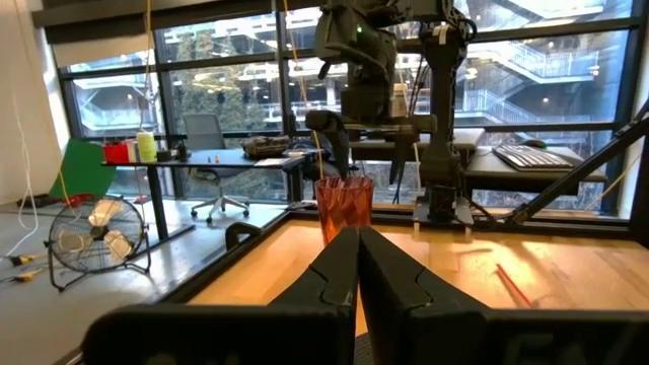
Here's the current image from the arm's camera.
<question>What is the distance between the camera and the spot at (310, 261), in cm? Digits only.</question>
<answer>61.6</answer>
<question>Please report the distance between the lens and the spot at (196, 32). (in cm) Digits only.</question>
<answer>353.5</answer>
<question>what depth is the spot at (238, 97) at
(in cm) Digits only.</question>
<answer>357.7</answer>
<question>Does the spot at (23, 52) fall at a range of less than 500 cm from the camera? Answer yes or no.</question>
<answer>Yes.</answer>
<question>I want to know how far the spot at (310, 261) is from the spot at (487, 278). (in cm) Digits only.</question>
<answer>30.2</answer>
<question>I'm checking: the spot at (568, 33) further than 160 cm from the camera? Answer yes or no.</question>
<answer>Yes.</answer>
